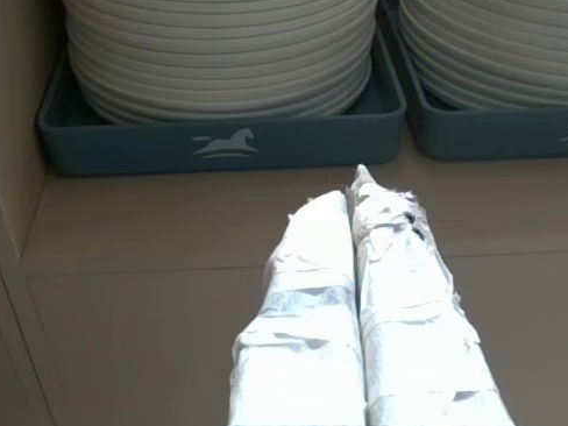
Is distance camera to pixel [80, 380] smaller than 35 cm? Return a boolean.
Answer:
False
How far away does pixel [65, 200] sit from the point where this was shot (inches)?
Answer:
20.5 in.
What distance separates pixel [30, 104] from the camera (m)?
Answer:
0.512 m.
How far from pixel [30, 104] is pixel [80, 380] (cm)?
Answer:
20.2 cm.
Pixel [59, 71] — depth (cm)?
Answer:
56.5 cm.
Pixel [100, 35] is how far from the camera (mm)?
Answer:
511 mm.
